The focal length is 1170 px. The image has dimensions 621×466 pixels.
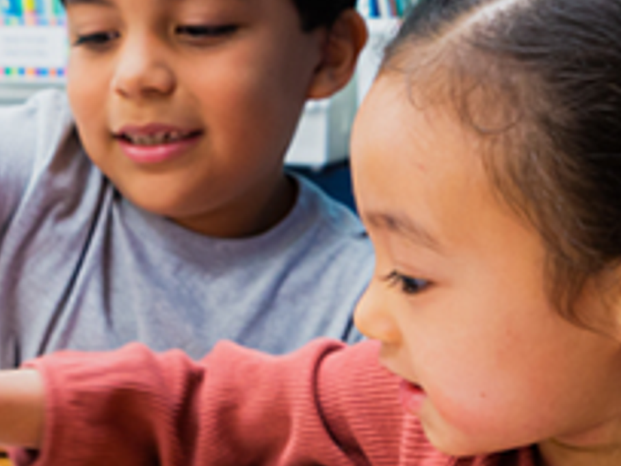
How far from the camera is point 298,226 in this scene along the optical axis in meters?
1.08

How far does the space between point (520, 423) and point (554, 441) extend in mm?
107

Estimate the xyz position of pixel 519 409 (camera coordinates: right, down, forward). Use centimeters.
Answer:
(10, 9, 58)

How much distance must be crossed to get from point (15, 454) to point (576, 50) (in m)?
0.43

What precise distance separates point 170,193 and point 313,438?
287 millimetres

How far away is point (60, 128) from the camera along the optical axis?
1.07 m

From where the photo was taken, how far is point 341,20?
1051 mm

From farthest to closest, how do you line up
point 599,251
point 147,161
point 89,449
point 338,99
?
point 338,99
point 147,161
point 89,449
point 599,251

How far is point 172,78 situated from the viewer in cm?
93

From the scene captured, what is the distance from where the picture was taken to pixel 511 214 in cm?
57

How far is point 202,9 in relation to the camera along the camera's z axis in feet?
3.05

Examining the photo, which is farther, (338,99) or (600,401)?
(338,99)

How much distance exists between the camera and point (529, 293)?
572 mm

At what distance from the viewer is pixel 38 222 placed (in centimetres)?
106

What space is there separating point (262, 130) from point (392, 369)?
36 centimetres

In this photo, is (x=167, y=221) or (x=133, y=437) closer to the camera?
(x=133, y=437)

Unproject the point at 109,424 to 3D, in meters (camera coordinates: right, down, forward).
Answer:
(-0.13, 0.12, 0.75)

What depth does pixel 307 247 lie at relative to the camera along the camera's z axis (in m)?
1.07

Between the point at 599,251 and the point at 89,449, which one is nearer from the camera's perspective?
the point at 599,251

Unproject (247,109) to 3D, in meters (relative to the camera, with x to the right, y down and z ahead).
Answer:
(-0.05, -0.10, 0.95)

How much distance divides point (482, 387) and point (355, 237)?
518 mm

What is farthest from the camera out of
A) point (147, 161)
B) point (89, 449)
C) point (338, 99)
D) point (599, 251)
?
point (338, 99)

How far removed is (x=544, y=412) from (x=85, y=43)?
551 mm
